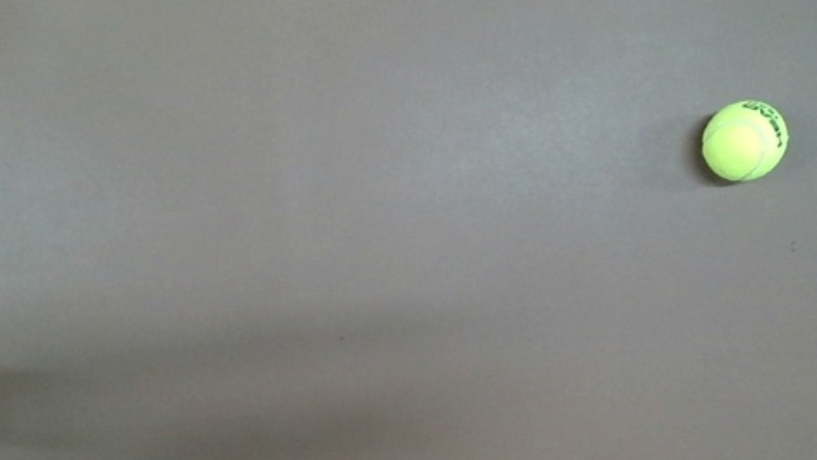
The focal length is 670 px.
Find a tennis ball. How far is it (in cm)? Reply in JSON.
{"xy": [745, 139], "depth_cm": 54.6}
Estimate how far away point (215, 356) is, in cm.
65.2
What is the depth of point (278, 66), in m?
0.599
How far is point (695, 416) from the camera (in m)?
0.647
